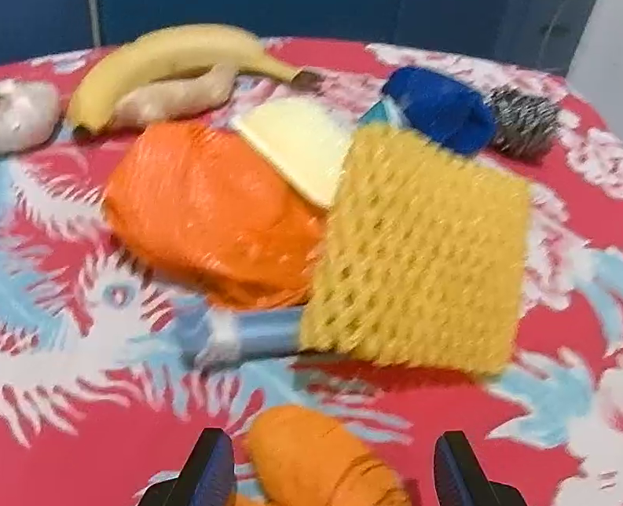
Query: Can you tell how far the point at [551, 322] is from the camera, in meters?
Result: 0.198 m, roughly.
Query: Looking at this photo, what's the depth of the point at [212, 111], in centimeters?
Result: It's roughly 28.8 cm from the lens.
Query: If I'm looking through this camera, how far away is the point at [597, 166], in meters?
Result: Somewhere near 0.301 m.
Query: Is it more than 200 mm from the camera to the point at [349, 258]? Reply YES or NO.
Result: NO
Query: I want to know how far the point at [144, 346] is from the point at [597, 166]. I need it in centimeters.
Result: Close to 31.1 cm.
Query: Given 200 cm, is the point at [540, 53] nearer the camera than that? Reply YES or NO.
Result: YES
